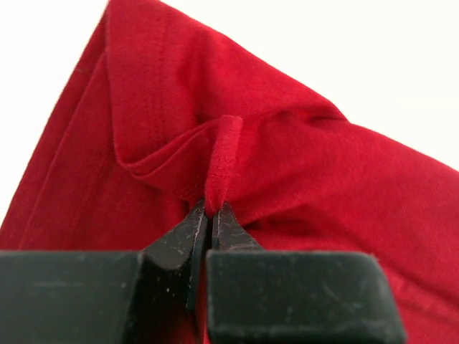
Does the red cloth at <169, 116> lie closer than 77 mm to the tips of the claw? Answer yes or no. yes
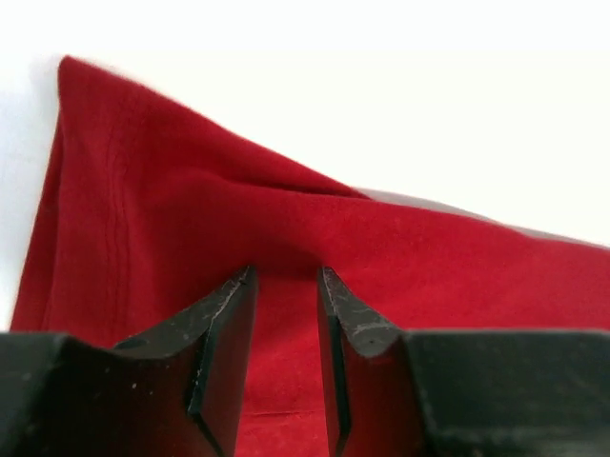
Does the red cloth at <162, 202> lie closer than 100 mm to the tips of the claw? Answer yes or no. yes
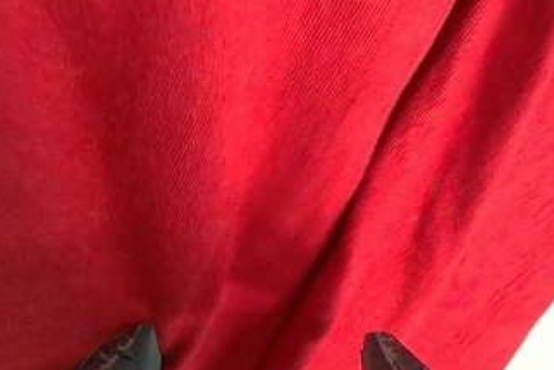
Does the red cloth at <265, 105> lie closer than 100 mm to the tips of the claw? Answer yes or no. yes
